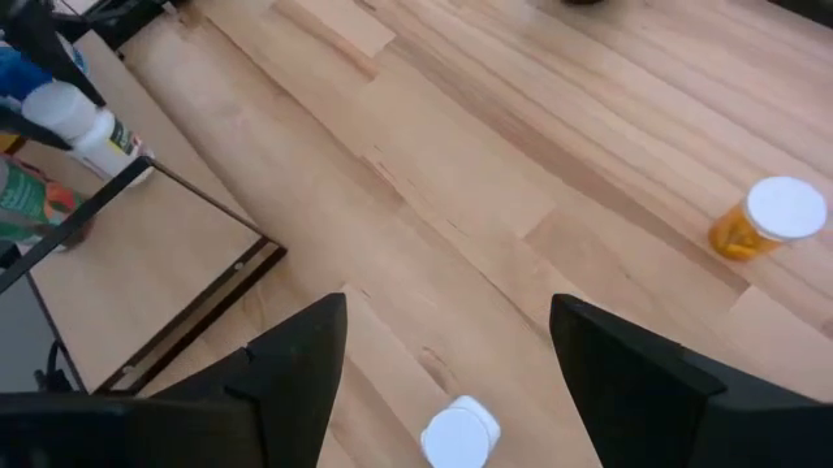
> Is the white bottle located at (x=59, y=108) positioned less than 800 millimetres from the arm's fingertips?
Yes.
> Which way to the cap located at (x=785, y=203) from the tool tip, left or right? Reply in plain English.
Should be right.
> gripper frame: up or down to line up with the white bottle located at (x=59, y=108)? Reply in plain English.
Move the gripper up.
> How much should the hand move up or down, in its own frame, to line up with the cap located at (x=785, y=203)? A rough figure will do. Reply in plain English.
The gripper should go 21 millimetres down.
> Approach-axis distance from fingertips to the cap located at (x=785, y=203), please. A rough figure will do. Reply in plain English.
The cap located at (x=785, y=203) is 176 millimetres ahead.
